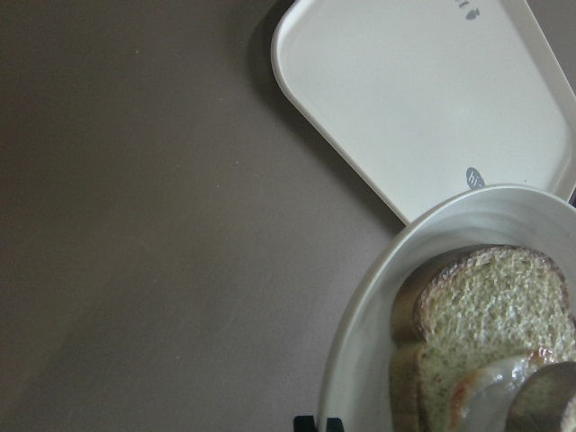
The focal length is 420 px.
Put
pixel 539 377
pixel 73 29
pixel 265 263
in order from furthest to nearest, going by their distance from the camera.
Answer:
pixel 265 263 > pixel 73 29 > pixel 539 377

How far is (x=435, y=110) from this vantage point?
1.058 ft

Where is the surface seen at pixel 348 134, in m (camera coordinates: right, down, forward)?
(0.041, -0.057, 0.283)

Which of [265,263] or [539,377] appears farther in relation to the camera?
[265,263]

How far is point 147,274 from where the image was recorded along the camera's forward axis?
226 mm

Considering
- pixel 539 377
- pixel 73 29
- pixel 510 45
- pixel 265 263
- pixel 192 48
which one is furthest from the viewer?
pixel 510 45

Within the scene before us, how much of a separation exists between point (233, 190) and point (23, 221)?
0.350 ft

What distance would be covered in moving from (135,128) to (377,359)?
0.164 meters

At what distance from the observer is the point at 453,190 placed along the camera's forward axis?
33.7 cm

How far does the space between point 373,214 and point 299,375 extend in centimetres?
12.2

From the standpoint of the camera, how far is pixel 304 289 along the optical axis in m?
0.275

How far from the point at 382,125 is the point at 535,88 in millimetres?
191

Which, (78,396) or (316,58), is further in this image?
(316,58)

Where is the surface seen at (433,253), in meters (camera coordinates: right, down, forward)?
(0.065, 0.016, 0.188)

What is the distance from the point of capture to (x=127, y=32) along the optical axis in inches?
8.45

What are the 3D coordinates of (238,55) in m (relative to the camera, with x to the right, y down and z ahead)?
(-0.029, -0.095, 0.244)

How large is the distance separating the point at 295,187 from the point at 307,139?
0.033 m

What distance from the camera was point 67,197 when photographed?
0.674 ft

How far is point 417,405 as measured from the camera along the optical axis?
0.159 metres

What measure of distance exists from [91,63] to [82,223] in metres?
0.080

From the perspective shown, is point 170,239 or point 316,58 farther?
point 316,58

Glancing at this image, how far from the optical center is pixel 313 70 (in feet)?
0.875

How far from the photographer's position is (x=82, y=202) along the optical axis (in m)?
0.209
